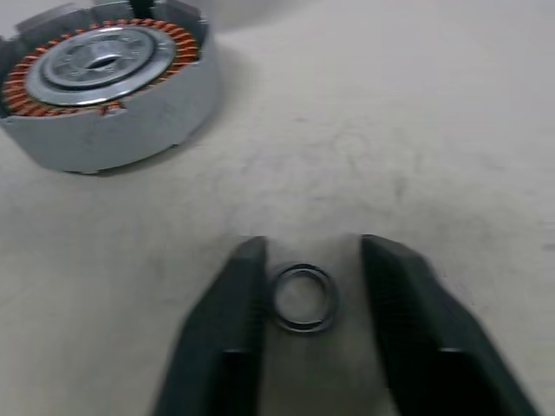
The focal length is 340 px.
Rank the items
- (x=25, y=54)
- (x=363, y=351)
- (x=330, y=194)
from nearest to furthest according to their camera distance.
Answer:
(x=363, y=351) → (x=330, y=194) → (x=25, y=54)

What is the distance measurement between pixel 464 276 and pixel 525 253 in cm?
2.1

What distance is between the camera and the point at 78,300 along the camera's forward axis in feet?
0.33

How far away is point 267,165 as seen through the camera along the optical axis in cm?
12.6

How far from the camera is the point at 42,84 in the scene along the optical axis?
5.16 inches

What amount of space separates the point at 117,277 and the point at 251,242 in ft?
0.14

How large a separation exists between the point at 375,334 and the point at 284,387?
2.7 centimetres

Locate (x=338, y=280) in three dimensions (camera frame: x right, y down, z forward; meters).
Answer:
(0.019, 0.021, 0.099)

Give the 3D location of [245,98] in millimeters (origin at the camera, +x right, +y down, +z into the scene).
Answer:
(-12, -49, 153)

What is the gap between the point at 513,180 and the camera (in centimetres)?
11.5

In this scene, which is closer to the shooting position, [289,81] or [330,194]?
[330,194]

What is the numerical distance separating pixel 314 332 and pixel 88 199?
9.3 cm

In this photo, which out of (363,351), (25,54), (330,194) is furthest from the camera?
(25,54)

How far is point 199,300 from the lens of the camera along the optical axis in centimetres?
7.0

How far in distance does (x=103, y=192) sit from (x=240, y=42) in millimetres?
109

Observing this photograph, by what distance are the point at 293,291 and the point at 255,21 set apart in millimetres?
163

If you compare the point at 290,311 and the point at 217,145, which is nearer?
the point at 290,311

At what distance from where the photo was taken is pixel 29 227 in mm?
119

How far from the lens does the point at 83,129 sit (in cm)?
11.1

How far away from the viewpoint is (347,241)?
105 mm

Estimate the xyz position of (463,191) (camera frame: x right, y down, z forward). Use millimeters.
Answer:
(63, -5, 113)

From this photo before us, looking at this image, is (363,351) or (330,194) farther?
(330,194)

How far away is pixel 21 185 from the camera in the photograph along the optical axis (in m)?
0.13
